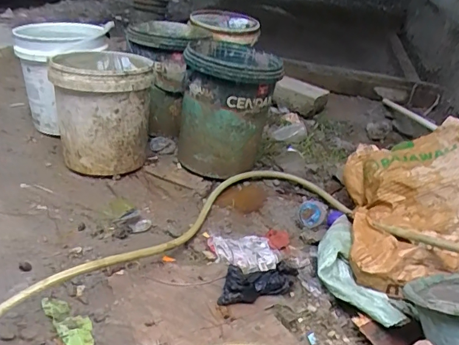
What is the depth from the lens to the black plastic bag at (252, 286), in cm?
101.4
